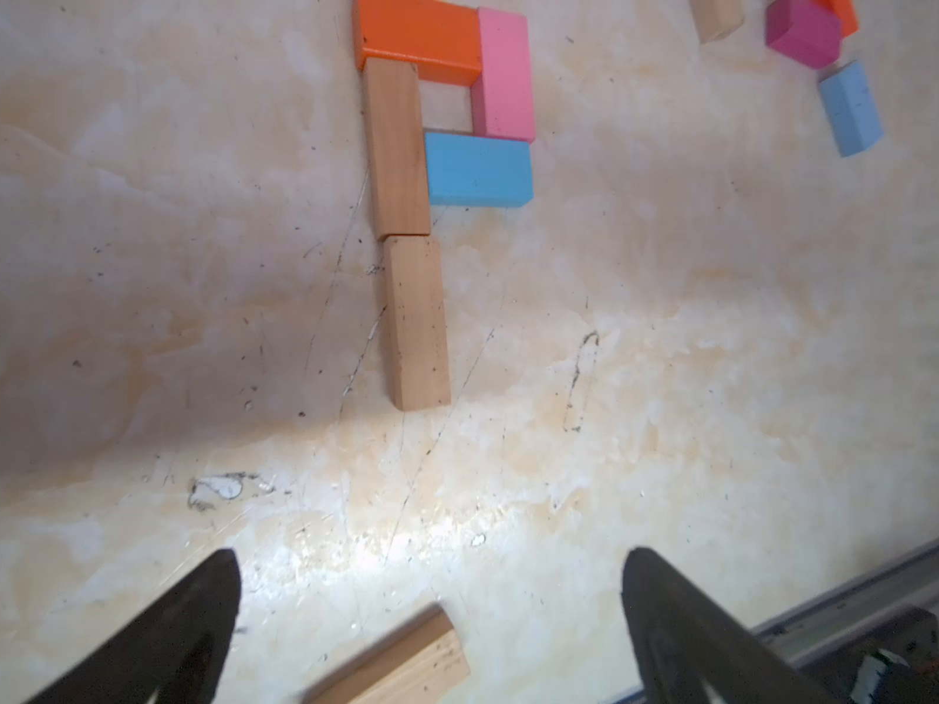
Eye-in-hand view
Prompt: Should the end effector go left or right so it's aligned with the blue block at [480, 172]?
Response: Right

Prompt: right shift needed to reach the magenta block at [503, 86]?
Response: Yes

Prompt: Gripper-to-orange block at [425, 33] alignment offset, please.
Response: Left: 0.1 inches / up: 5.0 inches

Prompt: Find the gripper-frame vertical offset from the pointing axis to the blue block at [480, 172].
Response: Up: 2.9 inches

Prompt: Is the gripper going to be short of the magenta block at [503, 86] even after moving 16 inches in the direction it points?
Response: No

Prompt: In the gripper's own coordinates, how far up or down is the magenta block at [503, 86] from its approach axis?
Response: Up: 4.3 inches

